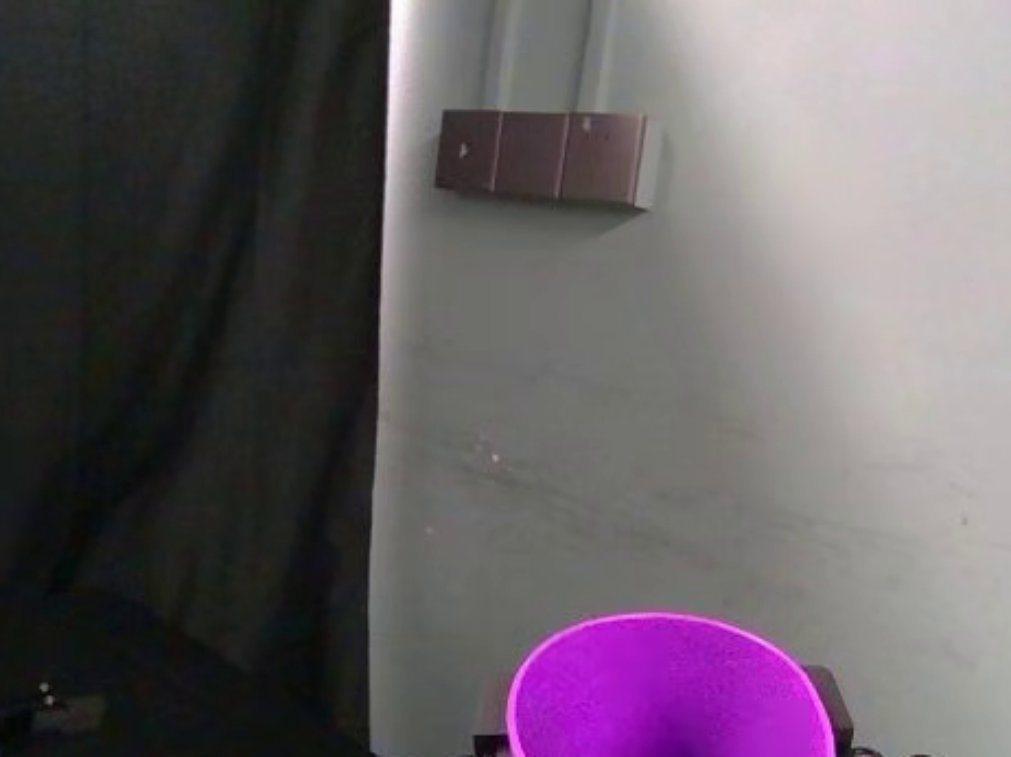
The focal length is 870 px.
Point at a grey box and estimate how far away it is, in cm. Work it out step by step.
Position in the image: (545, 156)
Edge pixels: (525, 197), (535, 112)
Size in pixels = sqrt((535 - 525)**2 + (197 - 112)**2) = 86 px
Physical size ~ 8.8 cm
Distance = focal length * physical size / size in pixels = 870 * 8.8 / 86 = 89.0 cm
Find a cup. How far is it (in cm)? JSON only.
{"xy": [664, 747], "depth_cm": 16.0}
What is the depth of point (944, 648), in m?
0.723
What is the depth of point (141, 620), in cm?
83.9
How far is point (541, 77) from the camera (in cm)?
93.1
